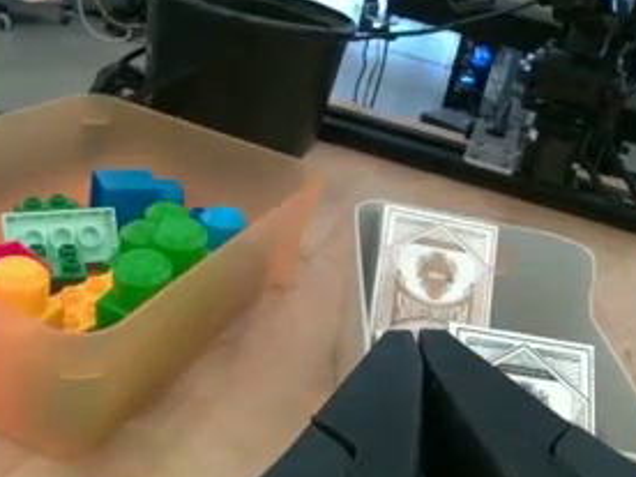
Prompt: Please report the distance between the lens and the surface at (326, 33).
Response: I'd say 0.564 m.

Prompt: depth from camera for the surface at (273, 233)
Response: Around 0.423 m.

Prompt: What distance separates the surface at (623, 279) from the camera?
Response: I'd estimate 0.597 m.

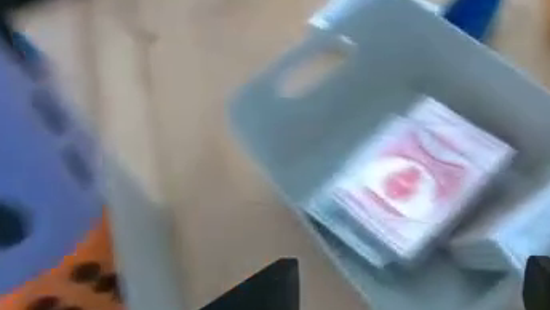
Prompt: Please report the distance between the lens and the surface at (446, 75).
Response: I'd say 0.323 m.

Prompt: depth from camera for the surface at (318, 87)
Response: Around 0.348 m.

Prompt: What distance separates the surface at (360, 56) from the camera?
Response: I'd estimate 0.349 m.

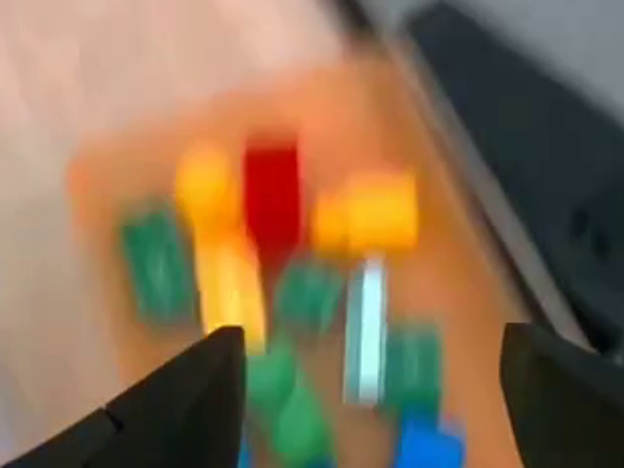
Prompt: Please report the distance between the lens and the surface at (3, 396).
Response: I'd say 0.356 m.

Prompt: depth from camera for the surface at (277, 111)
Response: Around 0.414 m.

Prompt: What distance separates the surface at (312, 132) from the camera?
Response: I'd estimate 0.408 m.

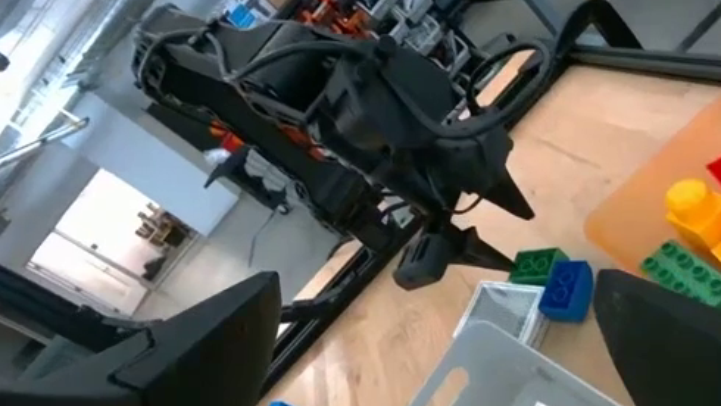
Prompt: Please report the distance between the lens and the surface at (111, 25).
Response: I'd say 4.710 m.

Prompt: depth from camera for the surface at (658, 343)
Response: Around 0.080 m.

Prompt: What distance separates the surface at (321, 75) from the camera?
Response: I'd estimate 0.362 m.

